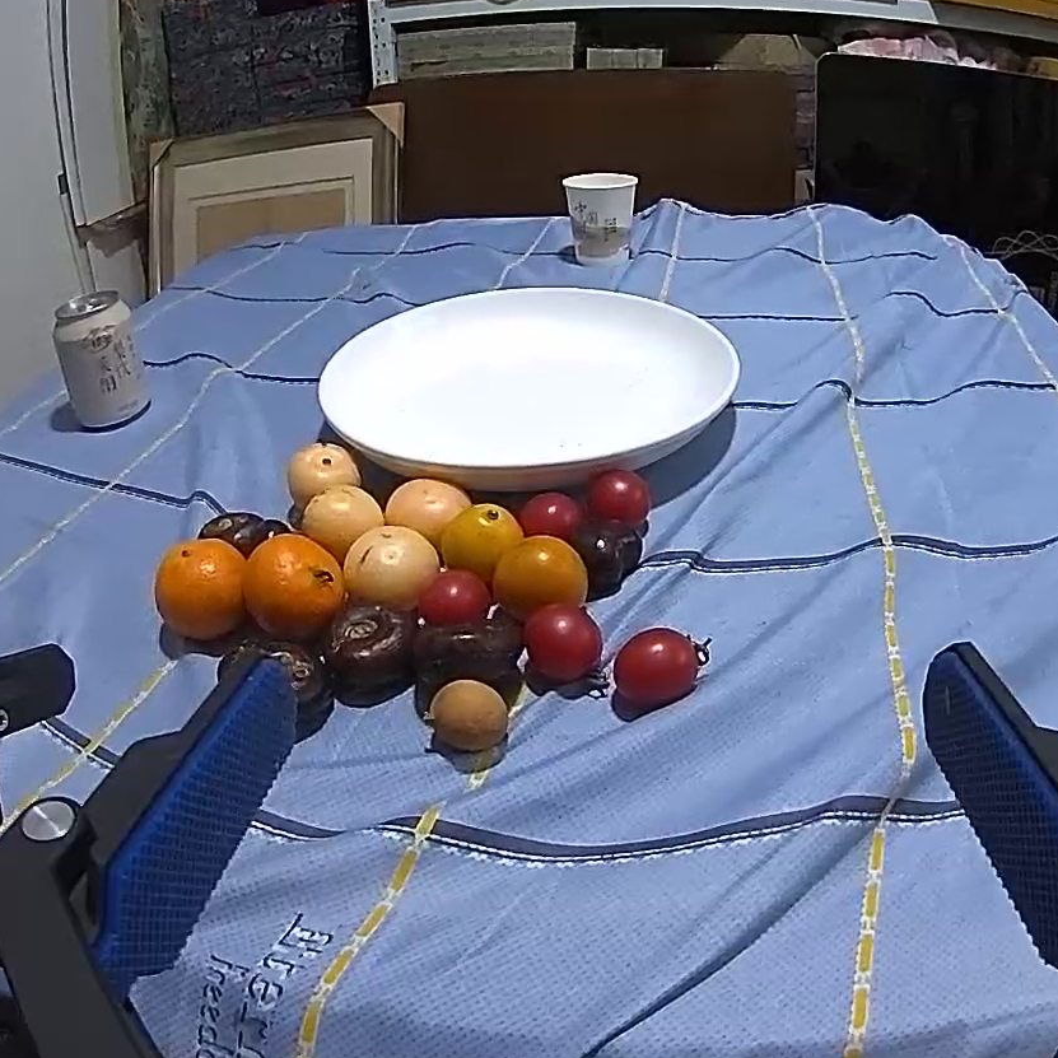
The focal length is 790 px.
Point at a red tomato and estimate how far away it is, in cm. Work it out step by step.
Pixel: (562, 643)
Endpoints: (557, 605), (570, 682)
Span in pixels = √((570 - 557)² + (682 - 605)²) = 78 px
True span ≈ 3.0 cm
Distance from the camera = focal length · true span / span in pixels = 790 · 3.0 / 78 = 30.4 cm
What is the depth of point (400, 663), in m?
0.288
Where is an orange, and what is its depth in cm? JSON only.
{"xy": [201, 574], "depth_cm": 29.9}
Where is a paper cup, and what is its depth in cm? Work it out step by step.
Pixel: (597, 200)
Endpoints: (599, 172), (599, 264)
Span in pixels = 264 - 172 = 92 px
True span ≈ 9.0 cm
Distance from the camera = focal length · true span / span in pixels = 790 · 9.0 / 92 = 77.3 cm
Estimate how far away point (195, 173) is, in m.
1.552
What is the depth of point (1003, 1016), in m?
0.147
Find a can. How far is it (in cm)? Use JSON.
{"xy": [96, 332], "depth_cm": 46.2}
